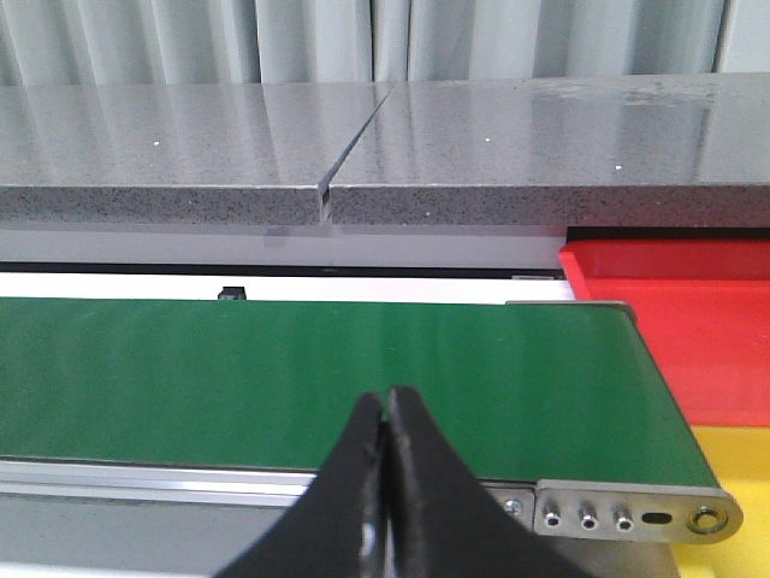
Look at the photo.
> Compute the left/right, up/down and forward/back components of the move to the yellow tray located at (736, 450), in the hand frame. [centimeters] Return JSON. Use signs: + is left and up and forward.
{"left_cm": -19.3, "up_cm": -13.7, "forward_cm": 18.0}
